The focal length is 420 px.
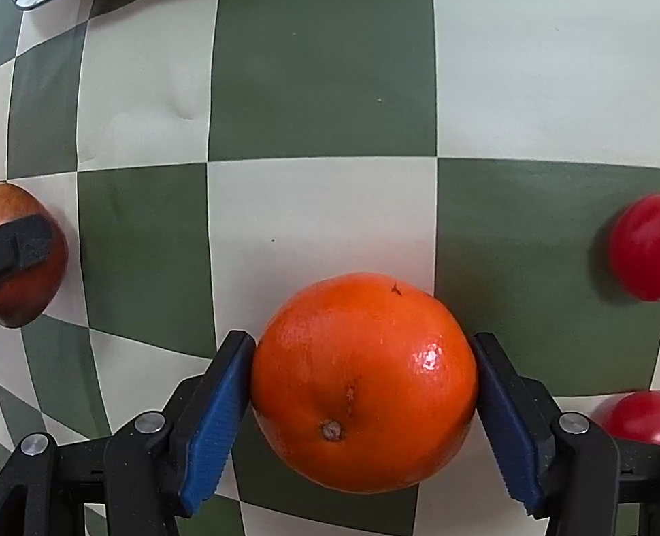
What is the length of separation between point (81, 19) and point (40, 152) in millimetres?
72

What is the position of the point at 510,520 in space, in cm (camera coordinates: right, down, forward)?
(6.9, 10.3, 13.5)

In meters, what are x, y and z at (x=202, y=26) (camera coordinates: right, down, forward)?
(-0.051, -0.091, 0.136)

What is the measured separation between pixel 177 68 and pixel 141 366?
12.9cm

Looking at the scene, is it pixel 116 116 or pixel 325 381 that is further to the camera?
pixel 116 116

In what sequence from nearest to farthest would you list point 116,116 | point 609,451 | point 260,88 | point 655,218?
point 609,451
point 655,218
point 260,88
point 116,116

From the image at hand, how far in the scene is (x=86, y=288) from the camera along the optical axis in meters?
0.18

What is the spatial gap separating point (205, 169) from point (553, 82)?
122 mm

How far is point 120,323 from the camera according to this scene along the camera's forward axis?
0.17 m

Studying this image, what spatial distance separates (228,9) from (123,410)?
190 mm

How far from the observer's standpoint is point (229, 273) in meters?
0.15

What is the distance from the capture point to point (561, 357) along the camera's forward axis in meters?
0.12

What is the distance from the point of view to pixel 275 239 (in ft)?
0.47

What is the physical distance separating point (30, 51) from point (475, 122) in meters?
0.24

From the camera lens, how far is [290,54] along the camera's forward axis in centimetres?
12.8

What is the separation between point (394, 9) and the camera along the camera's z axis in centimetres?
11.4

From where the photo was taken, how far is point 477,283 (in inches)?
4.85

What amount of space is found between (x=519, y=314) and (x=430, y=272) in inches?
1.24

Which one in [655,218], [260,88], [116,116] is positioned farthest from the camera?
[116,116]

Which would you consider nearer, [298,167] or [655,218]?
[655,218]

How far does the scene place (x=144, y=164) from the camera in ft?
0.51

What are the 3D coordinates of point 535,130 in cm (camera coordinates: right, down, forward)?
(6.1, -4.0, 10.9)

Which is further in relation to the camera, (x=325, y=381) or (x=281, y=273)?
(x=281, y=273)
